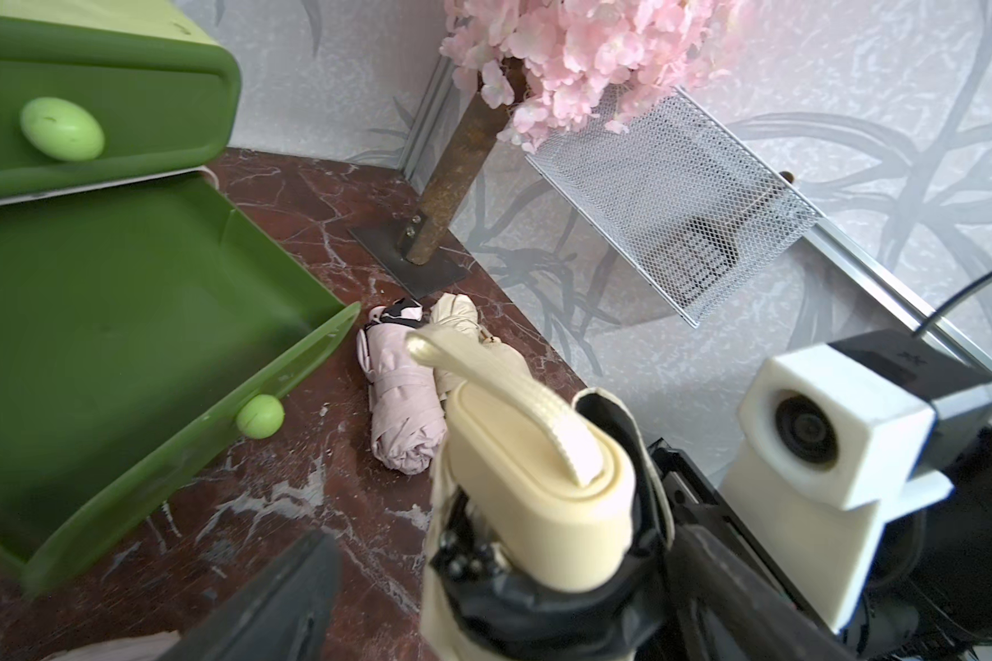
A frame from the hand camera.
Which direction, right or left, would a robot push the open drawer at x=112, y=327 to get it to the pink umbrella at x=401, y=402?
right

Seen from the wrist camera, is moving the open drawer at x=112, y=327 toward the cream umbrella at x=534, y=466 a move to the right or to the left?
right

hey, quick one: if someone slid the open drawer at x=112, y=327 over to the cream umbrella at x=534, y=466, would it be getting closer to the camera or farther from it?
closer

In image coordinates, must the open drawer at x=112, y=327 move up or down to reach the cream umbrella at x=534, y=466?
down

